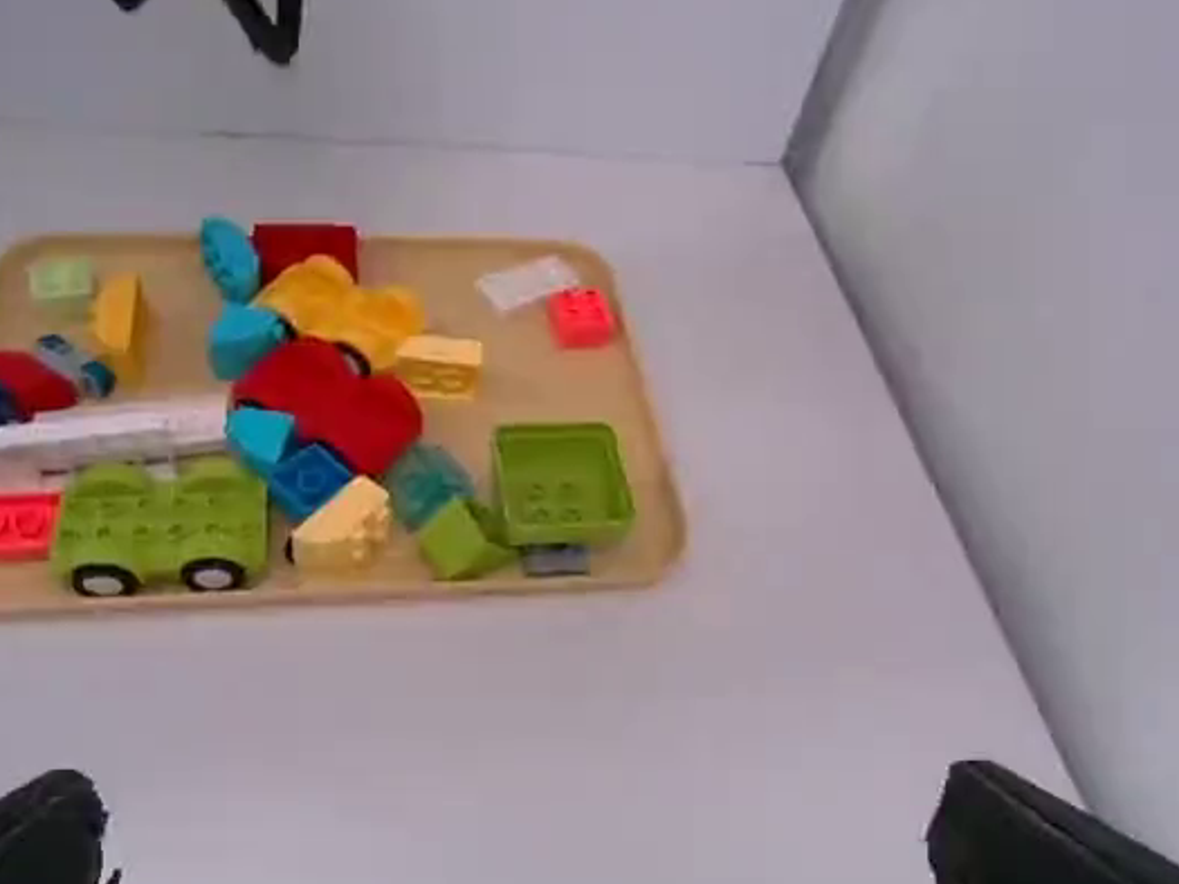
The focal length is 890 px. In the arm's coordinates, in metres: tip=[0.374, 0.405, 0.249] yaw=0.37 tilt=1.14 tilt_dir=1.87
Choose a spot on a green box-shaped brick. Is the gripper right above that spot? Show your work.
Green box-shaped brick: at (564, 485)
Going straight down, the gripper lands: below the picture
Offset right in the picture ≈ 0.056 m
Offset up in the picture ≈ 0.250 m
Picture right, in the arm's axes = (cos(yaw), sin(yaw)) = (cos(0.37), sin(0.37)) = (0.932, 0.362)
Picture up, in the arm's axes = (-sin(yaw), cos(yaw)) = (-0.362, 0.932)
Move = offset right × picture right + offset up × picture up = 0.056 × (0.932, 0.362) + 0.250 × (-0.362, 0.932) = (-0.038, 0.253) m
Target = tip + move = (0.374, 0.405) + (-0.038, 0.253) = (0.336, 0.658) m
Length of the move = √((-0.038)² + 0.253²) = 0.256 m
Lined up (within 0.02 m)? 0.256 ≥ 0.02, so no
